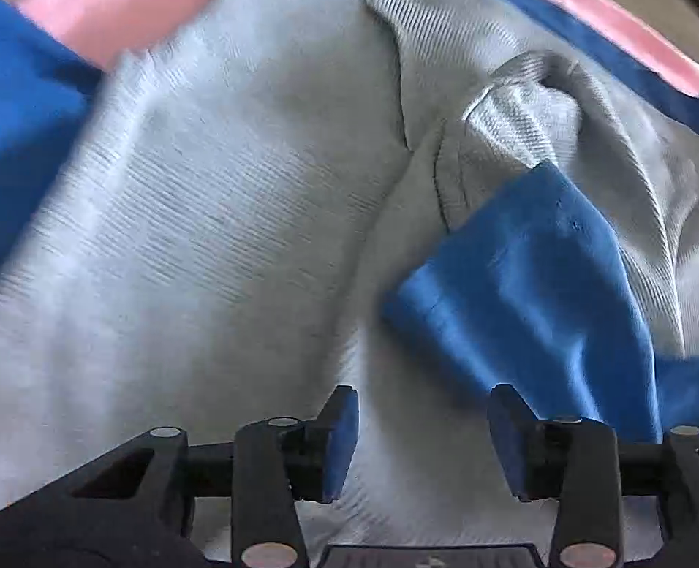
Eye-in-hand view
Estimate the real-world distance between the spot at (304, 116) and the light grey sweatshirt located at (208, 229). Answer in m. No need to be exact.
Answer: 0.08 m.
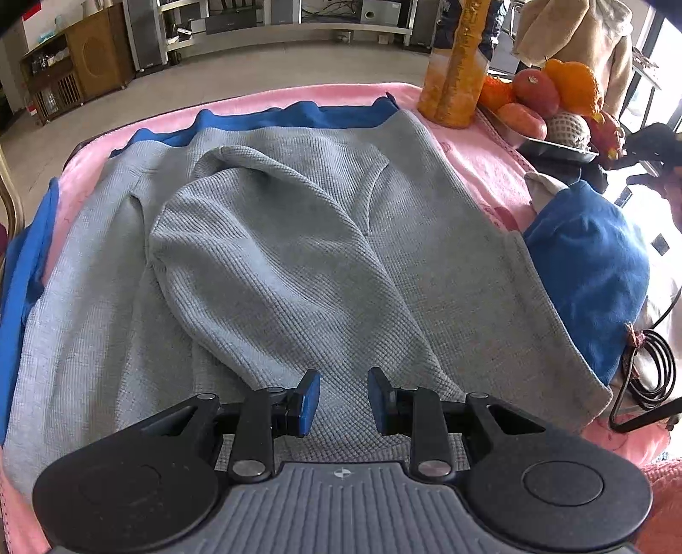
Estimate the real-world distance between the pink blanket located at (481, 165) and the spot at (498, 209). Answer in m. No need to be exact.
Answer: 0.08 m.
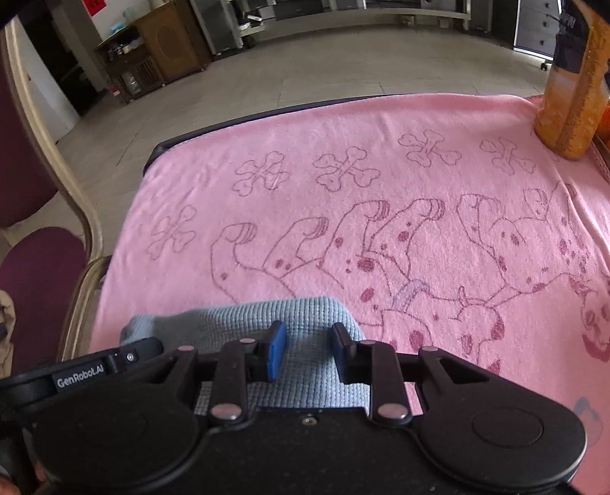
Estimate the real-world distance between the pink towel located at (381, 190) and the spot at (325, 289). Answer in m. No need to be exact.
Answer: 0.11 m.
